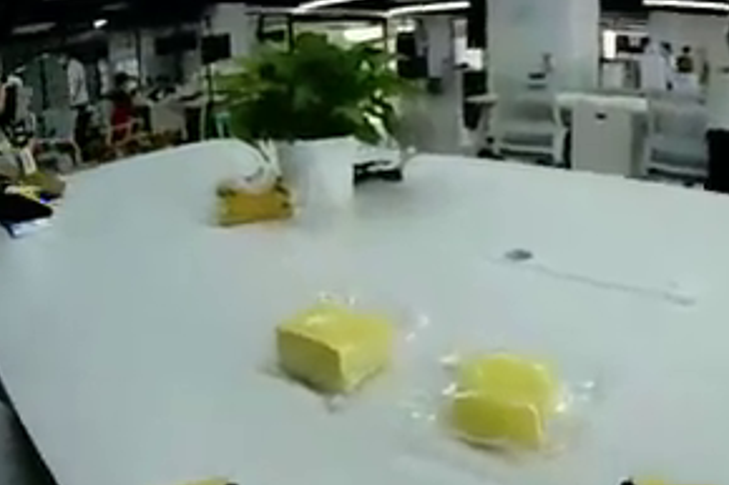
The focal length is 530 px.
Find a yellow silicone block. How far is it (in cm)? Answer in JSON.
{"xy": [335, 350], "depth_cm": 42.3}
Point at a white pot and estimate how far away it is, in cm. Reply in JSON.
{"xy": [317, 169], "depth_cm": 93.6}
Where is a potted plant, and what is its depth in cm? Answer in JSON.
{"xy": [307, 99], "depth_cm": 85.9}
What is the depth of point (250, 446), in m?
0.364
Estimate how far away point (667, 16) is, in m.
5.341
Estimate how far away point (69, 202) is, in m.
1.168
